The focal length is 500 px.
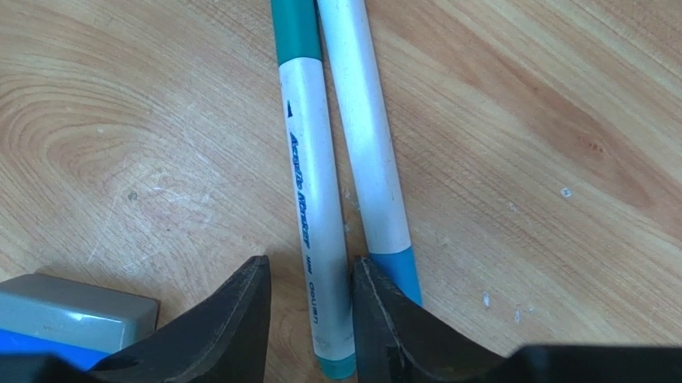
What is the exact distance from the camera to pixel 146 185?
149 millimetres

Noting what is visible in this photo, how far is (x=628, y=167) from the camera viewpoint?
15.5 centimetres

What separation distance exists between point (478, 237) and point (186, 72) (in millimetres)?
101

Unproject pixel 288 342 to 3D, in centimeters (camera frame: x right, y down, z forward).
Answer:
(-1.6, 4.7, 15.2)

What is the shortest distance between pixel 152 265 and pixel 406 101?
0.302 feet

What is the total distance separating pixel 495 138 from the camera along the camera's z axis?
6.02 inches

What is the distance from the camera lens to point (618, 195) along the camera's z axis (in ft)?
0.51

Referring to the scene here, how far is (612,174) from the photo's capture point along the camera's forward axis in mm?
155

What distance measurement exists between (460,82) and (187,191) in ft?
0.29

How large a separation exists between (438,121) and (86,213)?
0.11m

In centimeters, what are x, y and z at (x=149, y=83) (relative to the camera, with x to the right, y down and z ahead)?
(-5.8, -3.3, 14.9)

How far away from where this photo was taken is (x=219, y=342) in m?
0.08

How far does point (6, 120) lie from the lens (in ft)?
0.48

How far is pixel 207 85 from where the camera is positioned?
0.15m

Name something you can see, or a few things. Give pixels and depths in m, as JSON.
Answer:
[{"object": "teal-capped marker", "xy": [304, 170], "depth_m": 0.141}, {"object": "blue-capped marker", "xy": [362, 147], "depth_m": 0.143}]
